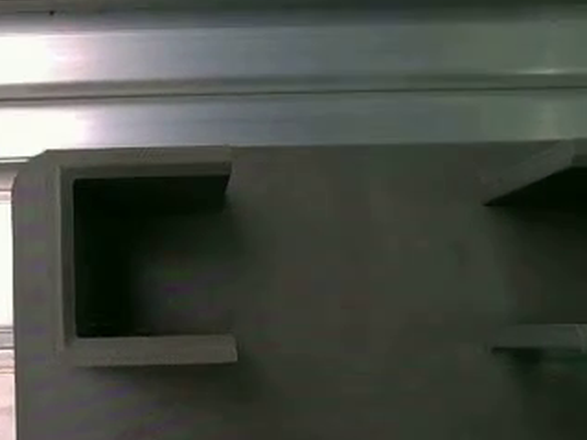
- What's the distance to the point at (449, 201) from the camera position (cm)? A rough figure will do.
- 18 centimeters
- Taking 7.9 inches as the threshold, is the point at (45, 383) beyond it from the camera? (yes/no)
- no
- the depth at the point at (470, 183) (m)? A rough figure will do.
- 0.18 meters
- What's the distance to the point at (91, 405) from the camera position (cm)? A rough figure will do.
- 16 centimeters
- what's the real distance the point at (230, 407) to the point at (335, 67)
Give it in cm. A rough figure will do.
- 9 centimeters
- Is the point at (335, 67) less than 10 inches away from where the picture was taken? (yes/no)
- yes
